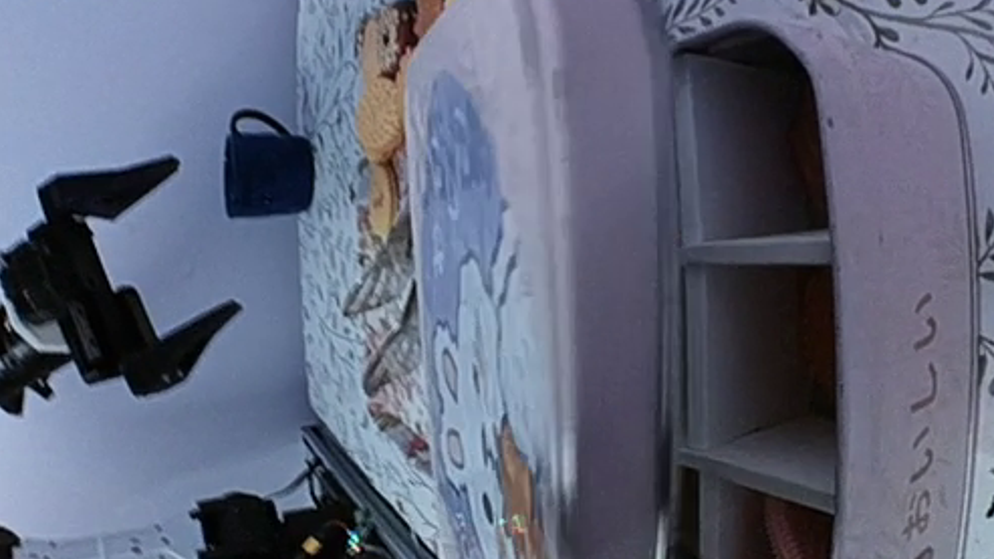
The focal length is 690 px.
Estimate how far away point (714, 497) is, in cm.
14.0
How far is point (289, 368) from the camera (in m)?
0.816
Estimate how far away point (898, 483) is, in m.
0.112
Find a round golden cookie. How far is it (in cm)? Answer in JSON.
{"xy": [384, 188], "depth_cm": 44.8}
